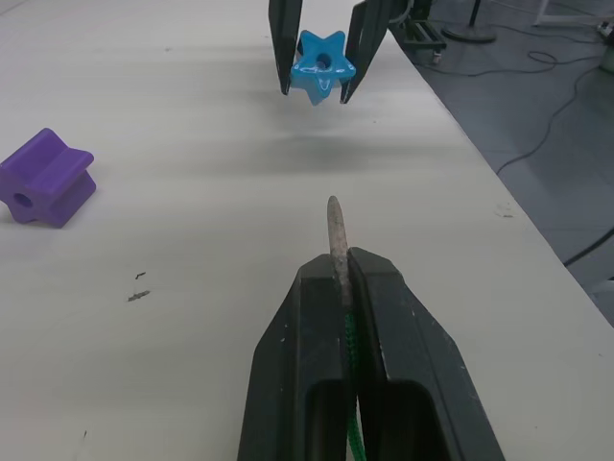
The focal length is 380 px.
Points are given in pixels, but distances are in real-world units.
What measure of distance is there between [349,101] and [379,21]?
0.061 metres

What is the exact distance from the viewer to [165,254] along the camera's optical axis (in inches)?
5.93

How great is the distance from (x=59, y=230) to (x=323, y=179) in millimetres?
121

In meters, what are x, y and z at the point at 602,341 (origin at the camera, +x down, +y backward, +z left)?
(0.037, -0.124, -0.098)

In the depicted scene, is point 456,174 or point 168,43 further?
point 168,43

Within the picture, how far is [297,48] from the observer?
0.202 meters

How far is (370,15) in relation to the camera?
0.195 metres

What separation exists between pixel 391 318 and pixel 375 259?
21mm

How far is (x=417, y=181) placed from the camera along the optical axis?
0.619ft

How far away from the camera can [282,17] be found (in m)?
0.189

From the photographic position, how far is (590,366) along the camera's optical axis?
11.7 centimetres

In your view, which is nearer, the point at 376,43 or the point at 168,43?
the point at 376,43

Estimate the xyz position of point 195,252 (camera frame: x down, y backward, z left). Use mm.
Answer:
(9, -152, 45)

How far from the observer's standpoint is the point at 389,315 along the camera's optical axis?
69mm

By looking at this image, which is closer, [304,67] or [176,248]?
[176,248]

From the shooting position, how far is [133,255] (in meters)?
0.150

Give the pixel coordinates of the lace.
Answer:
[336, 231]

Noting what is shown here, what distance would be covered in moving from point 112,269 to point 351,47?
0.536 feet
